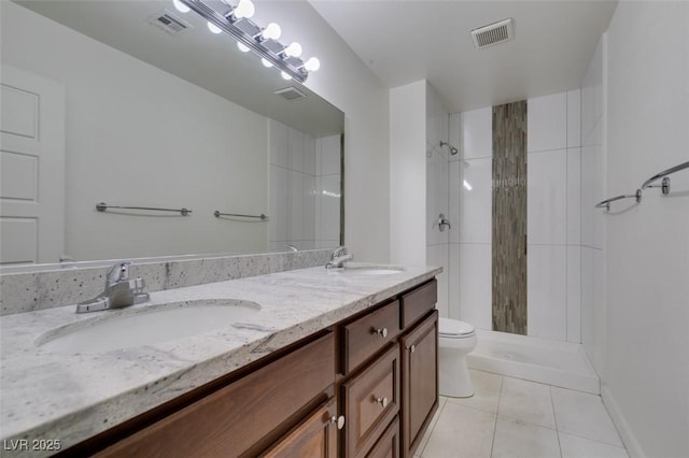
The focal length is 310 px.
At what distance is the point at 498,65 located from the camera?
2227mm

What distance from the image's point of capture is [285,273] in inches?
54.2

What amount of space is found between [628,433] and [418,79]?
2440mm

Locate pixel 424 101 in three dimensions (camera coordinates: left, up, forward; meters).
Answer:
(-0.62, 0.98, 2.41)

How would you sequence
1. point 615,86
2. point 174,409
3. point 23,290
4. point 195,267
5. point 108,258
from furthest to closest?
point 615,86 > point 195,267 > point 108,258 > point 23,290 > point 174,409

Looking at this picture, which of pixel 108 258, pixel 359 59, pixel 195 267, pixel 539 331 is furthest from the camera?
pixel 539 331

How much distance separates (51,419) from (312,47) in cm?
185

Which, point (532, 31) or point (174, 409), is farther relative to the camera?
point (532, 31)

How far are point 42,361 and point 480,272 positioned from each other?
3.07m

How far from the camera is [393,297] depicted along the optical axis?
1107 millimetres

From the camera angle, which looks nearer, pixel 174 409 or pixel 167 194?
pixel 174 409

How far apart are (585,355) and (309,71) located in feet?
9.14

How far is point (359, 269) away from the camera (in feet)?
5.43

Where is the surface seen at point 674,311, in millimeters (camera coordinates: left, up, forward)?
(-1092, -272, 1035)

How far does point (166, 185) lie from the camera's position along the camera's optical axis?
1001 millimetres

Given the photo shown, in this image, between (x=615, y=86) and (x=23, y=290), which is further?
(x=615, y=86)

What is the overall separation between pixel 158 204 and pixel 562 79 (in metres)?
2.91

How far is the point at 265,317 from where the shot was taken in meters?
0.65

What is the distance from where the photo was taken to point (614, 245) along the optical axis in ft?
5.56

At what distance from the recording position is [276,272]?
1.39 meters

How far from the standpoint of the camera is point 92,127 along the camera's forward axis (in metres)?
0.83

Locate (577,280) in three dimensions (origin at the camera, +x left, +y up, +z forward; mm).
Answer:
(-1942, -426, 2607)

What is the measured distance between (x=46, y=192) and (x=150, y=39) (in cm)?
55
